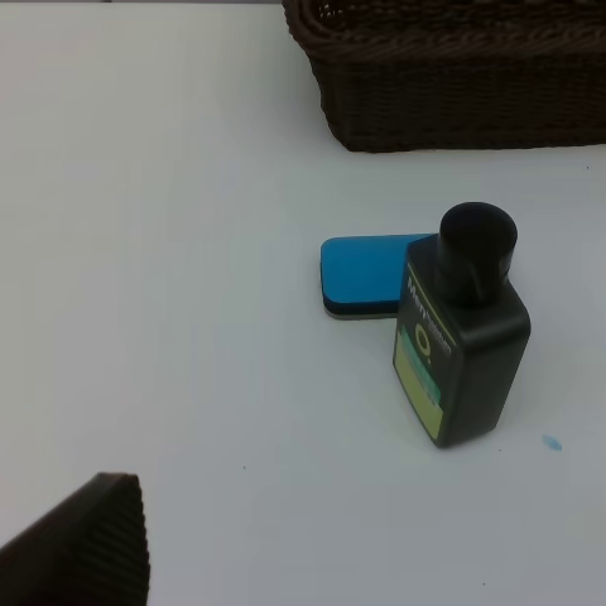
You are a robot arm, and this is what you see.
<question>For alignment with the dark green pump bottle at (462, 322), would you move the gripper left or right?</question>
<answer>Right.</answer>
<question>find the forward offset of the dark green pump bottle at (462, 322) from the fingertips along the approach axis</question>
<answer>0.194 metres.</answer>
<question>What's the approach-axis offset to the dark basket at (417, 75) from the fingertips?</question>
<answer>0.372 metres.</answer>
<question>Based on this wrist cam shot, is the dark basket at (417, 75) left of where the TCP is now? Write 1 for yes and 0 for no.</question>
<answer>0</answer>
